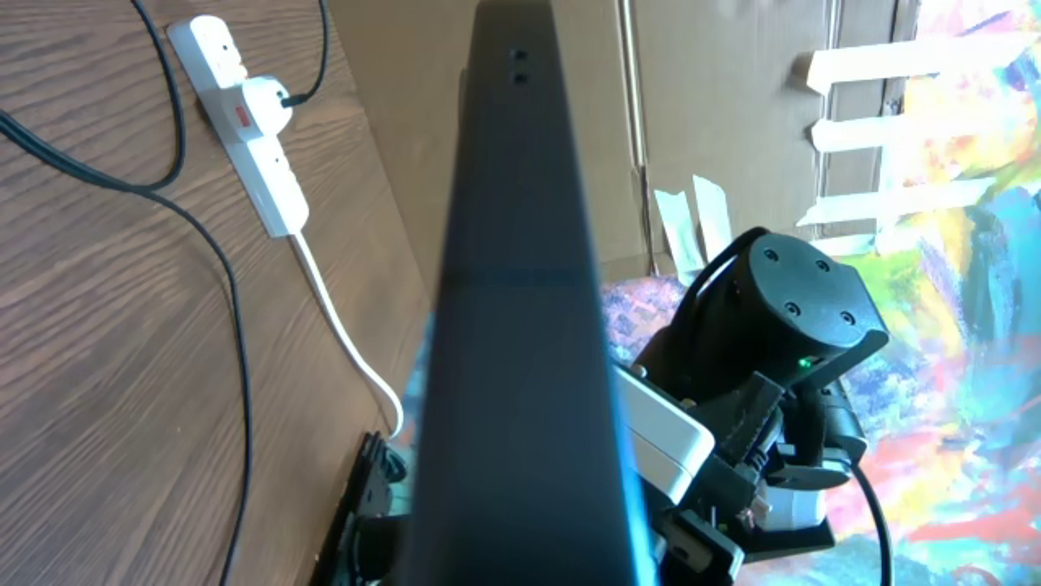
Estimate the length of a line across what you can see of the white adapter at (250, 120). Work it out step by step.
Physical size ~ 6.3 cm
Edges: (220, 136), (281, 105)
Apparent size = sqrt((281 - 220)**2 + (136 - 105)**2) = 68 px
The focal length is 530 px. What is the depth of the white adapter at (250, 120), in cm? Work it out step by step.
Distance from the camera = focal length * physical size / apparent size = 530 * 6.3 / 68 = 49.1 cm
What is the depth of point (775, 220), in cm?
93.8
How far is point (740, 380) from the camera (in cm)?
22.4
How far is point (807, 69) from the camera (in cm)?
81.0
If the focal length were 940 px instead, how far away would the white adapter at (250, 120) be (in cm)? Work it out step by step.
Distance from the camera = focal length * physical size / apparent size = 940 * 6.3 / 68 = 87.1 cm
